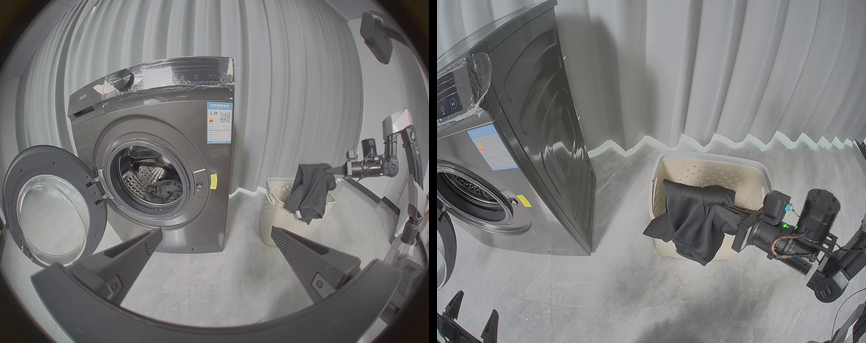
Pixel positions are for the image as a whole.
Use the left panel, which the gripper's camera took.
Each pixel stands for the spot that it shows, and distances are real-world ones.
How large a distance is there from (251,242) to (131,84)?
35.21 inches

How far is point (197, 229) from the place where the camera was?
46.0cm

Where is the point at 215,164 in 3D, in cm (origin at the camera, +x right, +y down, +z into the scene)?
(0.4, -2.1, 34.0)

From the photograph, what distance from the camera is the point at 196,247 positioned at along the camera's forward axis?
1.704ft

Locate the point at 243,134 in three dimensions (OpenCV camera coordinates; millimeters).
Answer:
(234, -295, 913)

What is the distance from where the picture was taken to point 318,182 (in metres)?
0.33

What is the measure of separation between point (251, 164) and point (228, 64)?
0.86 metres

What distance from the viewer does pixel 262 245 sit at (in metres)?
0.60

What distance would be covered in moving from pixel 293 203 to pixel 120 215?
738mm

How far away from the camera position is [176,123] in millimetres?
281

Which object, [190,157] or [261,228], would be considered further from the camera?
[261,228]

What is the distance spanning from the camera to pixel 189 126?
28.7cm

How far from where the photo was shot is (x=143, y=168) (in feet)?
2.11

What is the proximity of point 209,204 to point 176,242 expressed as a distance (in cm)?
30.2

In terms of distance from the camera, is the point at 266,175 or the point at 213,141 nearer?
the point at 213,141

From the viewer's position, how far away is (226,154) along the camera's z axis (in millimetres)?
329
